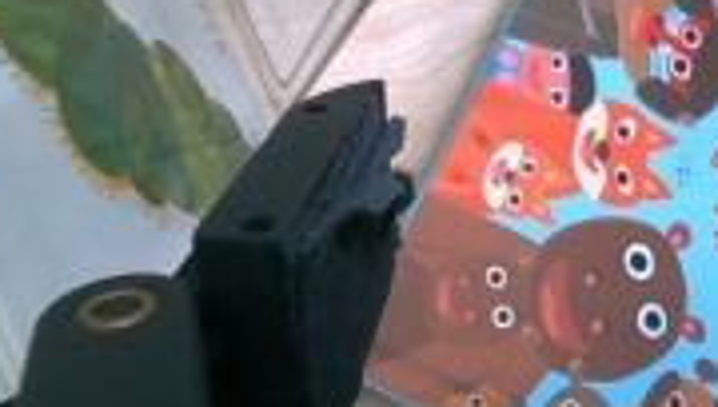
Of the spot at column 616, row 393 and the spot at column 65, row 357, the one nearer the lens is the spot at column 65, row 357.
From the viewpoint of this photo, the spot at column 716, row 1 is 246 mm away.
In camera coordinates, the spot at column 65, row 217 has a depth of 114 mm.
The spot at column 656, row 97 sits 235 mm from the camera.
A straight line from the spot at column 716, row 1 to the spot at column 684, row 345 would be 104 mm long.
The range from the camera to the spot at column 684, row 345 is 224 mm.
